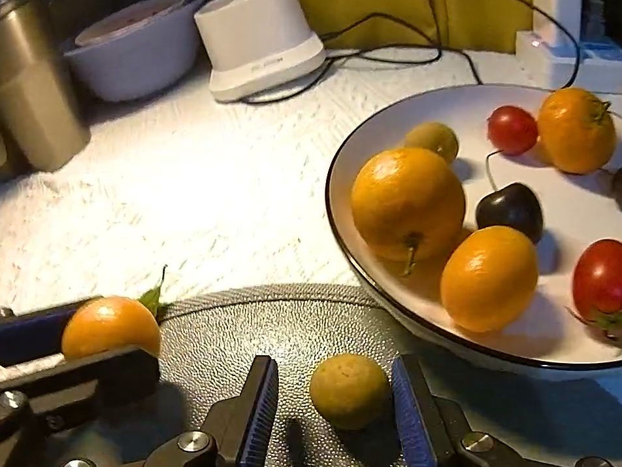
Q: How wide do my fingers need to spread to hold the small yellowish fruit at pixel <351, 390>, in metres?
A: Around 0.024 m.
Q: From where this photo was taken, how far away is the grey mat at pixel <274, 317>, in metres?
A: Around 0.160 m.
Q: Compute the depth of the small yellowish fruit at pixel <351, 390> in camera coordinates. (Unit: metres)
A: Around 0.112 m.
